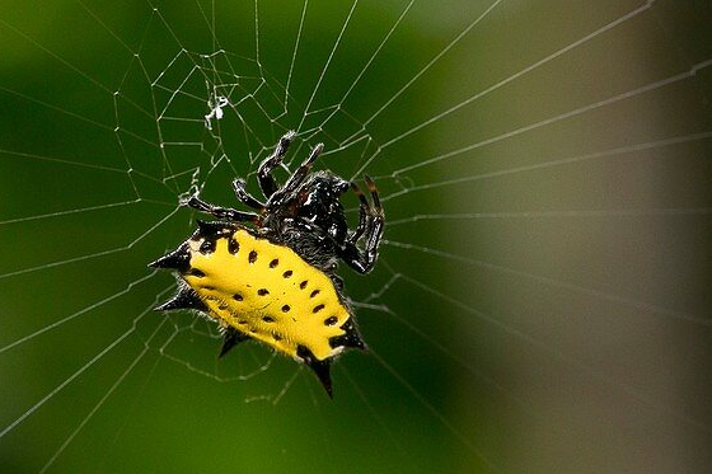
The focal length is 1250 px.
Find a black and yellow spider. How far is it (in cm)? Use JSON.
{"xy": [280, 261], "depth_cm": 6.4}
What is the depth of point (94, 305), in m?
0.070
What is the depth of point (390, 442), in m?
0.071
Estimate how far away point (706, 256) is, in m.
0.077
